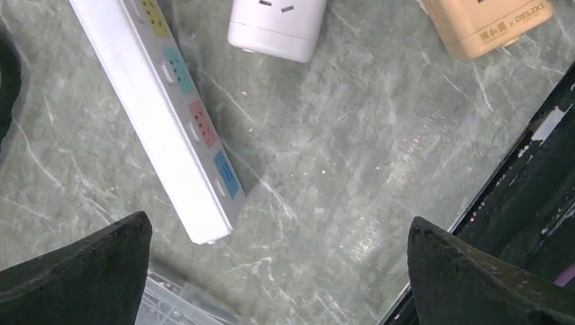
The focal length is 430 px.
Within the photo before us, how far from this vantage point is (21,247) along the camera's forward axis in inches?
15.70

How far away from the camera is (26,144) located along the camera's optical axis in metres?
0.370

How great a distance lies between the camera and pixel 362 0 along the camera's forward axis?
318 millimetres

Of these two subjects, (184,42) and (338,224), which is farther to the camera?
(338,224)

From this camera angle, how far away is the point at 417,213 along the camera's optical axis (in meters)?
0.360

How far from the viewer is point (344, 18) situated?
12.69 inches

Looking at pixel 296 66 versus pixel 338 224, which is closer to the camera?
pixel 296 66

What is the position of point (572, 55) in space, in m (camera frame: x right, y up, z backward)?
(0.213, 0.080, -0.316)

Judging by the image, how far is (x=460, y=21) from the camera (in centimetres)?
26.0

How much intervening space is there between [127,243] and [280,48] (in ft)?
0.600

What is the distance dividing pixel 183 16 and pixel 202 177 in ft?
0.436

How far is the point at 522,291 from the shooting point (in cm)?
8.1

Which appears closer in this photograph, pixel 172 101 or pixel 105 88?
pixel 172 101

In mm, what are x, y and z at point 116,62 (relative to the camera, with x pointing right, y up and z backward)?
(-104, 61, -265)

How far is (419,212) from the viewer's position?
0.360 meters

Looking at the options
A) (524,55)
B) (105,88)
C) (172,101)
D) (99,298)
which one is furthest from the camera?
(105,88)

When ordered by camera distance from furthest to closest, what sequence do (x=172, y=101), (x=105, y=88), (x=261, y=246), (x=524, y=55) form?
(x=261, y=246)
(x=105, y=88)
(x=524, y=55)
(x=172, y=101)

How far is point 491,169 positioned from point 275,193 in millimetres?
178

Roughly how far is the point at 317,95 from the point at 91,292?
0.851 ft

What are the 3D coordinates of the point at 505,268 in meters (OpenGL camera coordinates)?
(0.050, -0.024, -0.096)

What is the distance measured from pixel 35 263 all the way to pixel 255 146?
0.262 meters

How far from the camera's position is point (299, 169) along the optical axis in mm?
357

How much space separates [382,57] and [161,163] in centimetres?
18.0
